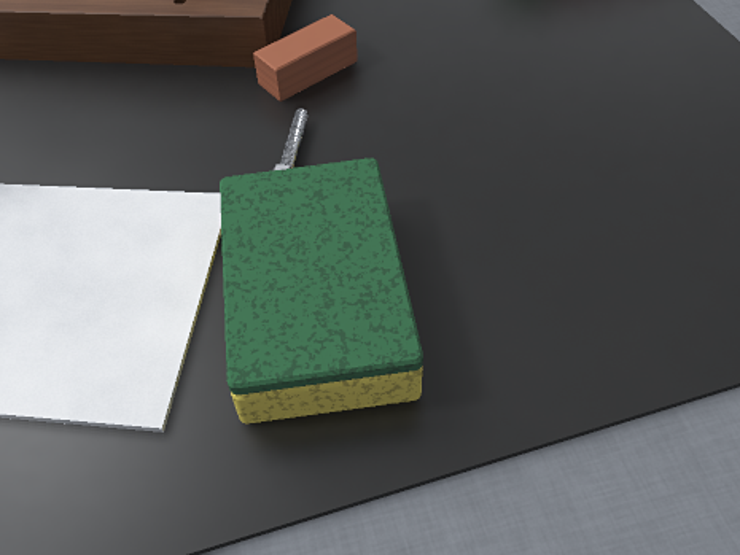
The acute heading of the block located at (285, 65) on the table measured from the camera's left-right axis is 39°.
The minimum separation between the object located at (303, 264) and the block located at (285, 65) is 7 cm.
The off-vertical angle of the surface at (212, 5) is 90°.
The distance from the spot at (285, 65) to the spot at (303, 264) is 12 cm.
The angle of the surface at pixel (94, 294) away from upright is 90°.
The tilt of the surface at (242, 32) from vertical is 0°.
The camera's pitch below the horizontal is 52°.
